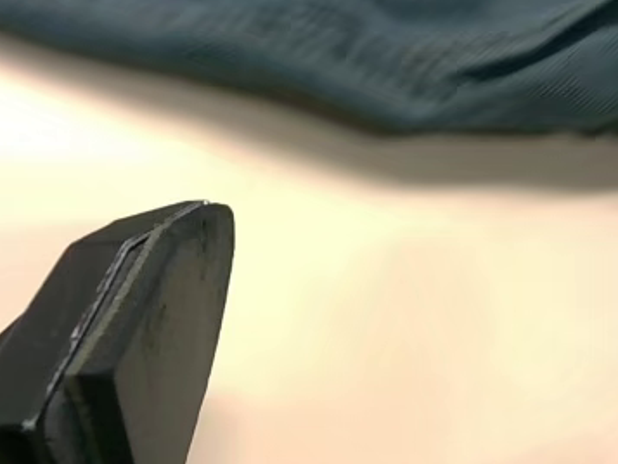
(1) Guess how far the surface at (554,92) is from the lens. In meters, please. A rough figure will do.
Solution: Roughly 0.15 m.
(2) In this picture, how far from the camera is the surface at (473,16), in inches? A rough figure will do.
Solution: Around 6 in.
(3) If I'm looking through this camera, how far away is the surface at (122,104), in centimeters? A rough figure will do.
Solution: Around 15 cm.
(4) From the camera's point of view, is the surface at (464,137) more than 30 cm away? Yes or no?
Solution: no
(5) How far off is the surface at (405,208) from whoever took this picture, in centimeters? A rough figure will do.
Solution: The camera is 15 cm from the surface at (405,208).
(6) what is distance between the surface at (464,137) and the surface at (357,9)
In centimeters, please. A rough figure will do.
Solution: It comes to 4 cm.
